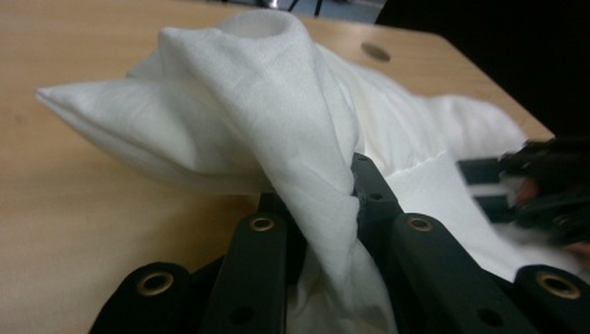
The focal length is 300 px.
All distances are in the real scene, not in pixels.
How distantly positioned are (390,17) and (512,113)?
118.0 centimetres

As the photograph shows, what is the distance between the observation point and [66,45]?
25.5 cm

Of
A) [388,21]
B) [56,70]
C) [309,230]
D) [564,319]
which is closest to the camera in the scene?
[564,319]

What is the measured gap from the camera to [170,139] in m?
0.096

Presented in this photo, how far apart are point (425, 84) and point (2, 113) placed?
1.513 ft

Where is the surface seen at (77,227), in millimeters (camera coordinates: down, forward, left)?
(33, 166, 121)

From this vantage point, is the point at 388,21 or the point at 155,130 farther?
the point at 388,21

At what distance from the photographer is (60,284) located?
147 mm

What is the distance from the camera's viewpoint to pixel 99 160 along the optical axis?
0.645 ft

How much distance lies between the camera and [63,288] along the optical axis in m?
0.146

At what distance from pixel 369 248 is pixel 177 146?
0.066 metres

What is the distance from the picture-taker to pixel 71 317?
14.0 centimetres

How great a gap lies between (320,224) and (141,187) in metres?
0.159

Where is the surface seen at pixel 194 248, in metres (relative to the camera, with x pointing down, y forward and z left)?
(0.048, 0.179, 0.060)

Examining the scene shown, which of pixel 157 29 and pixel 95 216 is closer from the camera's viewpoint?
pixel 95 216

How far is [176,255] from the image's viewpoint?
0.173 m

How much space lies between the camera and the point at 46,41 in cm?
25.1

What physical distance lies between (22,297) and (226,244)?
3.82 inches

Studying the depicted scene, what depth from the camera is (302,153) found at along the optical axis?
3.13 inches

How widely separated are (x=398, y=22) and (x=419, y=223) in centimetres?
157.6

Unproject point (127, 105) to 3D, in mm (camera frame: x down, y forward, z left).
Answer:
(-20, 98, 55)

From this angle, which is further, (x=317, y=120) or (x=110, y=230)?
(x=110, y=230)

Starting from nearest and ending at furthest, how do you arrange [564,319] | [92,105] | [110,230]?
[564,319], [92,105], [110,230]
